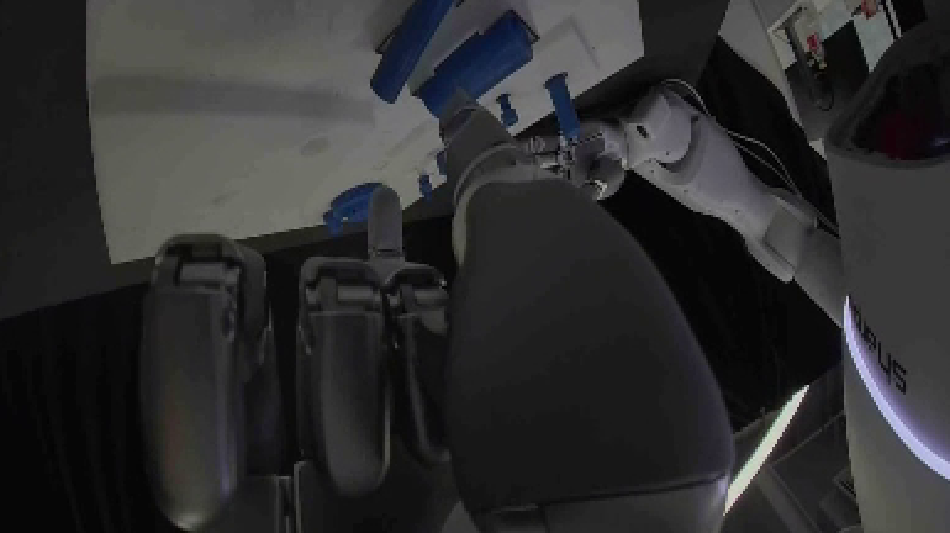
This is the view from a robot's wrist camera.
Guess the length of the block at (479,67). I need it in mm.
60 mm

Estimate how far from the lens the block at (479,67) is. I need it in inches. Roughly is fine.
6 in

